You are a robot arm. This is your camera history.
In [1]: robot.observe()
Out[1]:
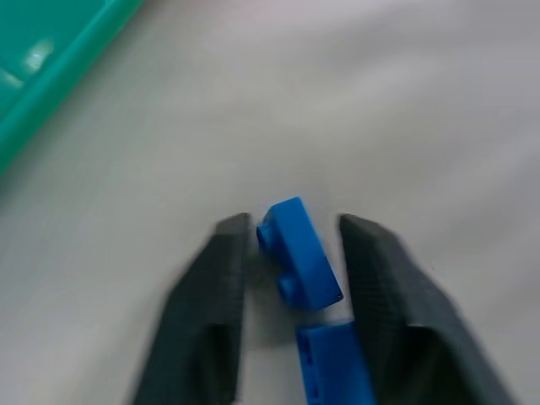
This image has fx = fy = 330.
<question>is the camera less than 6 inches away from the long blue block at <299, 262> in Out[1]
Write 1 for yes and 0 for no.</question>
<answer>1</answer>
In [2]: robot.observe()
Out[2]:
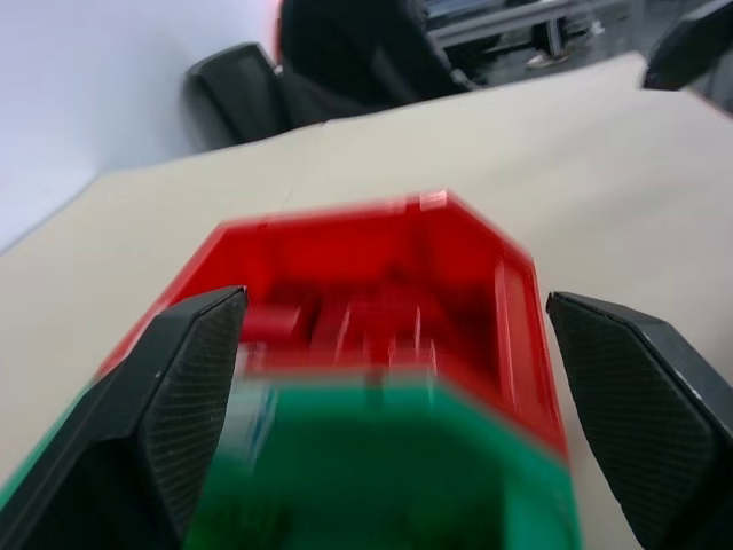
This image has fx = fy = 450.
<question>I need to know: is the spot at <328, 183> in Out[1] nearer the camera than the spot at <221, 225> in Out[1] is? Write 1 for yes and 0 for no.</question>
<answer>0</answer>
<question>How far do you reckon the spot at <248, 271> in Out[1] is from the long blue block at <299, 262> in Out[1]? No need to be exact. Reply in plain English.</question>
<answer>roughly 1 inch</answer>
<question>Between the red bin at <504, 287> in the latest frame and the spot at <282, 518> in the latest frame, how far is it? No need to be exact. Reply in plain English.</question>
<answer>Roughly 5 inches in a straight line.</answer>
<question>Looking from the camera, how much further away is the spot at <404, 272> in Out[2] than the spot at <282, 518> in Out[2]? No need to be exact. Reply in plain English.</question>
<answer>3 inches.</answer>
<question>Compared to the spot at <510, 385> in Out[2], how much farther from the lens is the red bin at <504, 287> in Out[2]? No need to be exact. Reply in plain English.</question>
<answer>by 2 inches</answer>
